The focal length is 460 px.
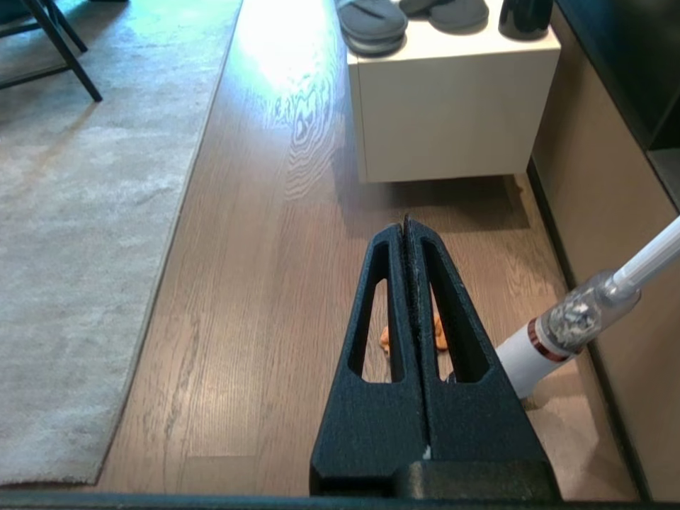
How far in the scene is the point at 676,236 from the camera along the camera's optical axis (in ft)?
1.609

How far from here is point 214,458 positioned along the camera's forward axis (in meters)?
0.813

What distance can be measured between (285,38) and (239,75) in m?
0.271

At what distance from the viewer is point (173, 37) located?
5.728 feet

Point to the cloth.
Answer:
(440, 333)

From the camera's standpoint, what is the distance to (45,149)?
1.397m

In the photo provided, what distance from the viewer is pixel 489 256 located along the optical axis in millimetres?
1012

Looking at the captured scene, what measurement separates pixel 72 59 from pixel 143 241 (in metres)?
0.709

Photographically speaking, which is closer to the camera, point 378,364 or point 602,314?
point 602,314

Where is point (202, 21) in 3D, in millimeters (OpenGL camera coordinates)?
(-539, 917, -1810)

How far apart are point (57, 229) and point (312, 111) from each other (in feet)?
2.507

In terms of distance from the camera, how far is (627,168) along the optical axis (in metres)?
0.691

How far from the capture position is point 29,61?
5.633 ft

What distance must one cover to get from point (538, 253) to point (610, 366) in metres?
0.307

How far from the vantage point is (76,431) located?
0.857 meters

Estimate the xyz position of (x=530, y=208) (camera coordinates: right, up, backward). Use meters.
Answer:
(0.466, 0.114, -1.088)

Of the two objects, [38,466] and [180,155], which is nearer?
[38,466]

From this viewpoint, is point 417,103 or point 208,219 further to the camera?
point 208,219
